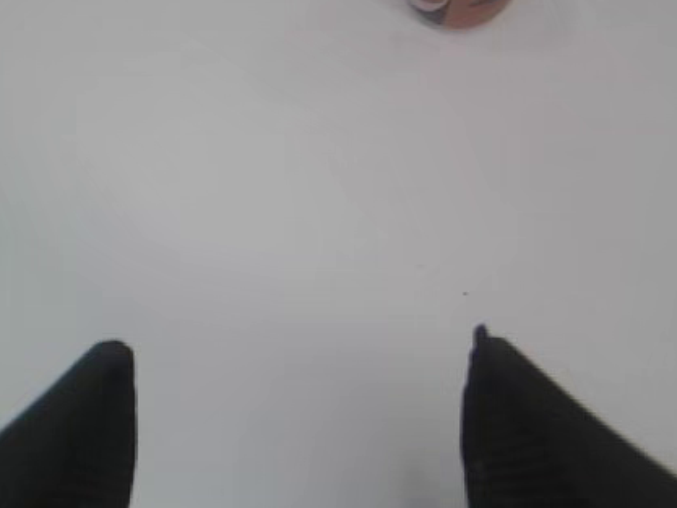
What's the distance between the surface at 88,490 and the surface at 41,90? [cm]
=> about 34.6 cm
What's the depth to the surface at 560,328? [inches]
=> about 15.1 in
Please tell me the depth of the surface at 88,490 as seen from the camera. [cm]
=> about 9.7 cm
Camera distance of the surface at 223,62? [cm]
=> about 39.7 cm
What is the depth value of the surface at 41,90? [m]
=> about 0.399 m
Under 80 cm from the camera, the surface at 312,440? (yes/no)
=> yes
